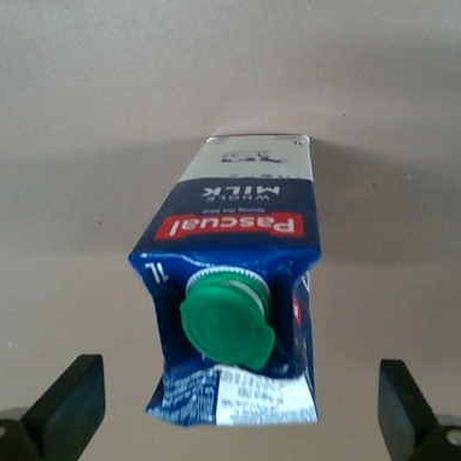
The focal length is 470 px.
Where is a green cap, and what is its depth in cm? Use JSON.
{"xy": [226, 305], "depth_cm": 15.7}
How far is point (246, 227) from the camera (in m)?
0.18
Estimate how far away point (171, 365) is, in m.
0.17
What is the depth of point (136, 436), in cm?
45.4
